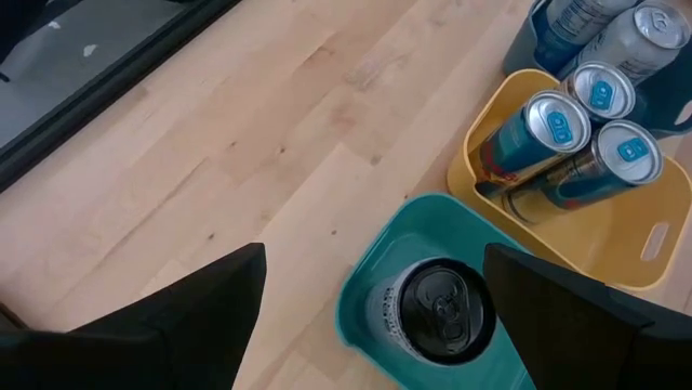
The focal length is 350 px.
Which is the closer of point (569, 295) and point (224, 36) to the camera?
point (569, 295)

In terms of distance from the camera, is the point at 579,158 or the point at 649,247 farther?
the point at 649,247

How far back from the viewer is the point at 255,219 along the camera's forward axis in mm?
343

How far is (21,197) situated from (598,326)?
43.6cm

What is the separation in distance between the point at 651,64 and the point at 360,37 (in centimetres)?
29.4

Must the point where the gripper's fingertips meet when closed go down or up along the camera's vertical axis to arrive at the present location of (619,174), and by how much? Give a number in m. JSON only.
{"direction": "up", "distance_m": 0.036}

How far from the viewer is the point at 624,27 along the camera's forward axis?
322 mm

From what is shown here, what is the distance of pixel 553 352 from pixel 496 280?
29mm

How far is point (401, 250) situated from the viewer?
347 millimetres

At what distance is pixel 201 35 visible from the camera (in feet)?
1.296

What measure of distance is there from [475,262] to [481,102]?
7.82 inches

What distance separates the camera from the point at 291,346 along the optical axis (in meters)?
0.314

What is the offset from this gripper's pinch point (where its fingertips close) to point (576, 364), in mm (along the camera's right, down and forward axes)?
(39, 16, -36)

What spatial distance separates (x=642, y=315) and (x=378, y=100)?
36.5 cm

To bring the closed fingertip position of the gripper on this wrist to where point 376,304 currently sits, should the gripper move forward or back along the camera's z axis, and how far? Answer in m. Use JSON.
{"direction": "forward", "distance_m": 0.115}

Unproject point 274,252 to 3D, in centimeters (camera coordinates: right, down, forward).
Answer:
(-7.2, 5.2, 33.6)

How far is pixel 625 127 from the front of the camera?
261mm

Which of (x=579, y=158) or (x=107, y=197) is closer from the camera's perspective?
(x=579, y=158)

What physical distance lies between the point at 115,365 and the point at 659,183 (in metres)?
0.450

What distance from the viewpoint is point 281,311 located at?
0.321 meters

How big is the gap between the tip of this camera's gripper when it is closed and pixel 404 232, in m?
0.239

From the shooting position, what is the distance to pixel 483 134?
0.391 meters

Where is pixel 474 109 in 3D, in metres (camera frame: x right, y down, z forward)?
(0.148, -0.104, 0.413)

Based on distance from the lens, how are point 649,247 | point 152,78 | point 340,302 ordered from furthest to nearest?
point 152,78 → point 649,247 → point 340,302

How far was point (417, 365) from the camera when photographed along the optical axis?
31.6 centimetres

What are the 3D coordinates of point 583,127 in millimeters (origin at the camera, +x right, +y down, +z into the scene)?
(173, -52, 255)

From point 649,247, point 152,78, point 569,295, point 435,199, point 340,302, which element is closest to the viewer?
point 569,295
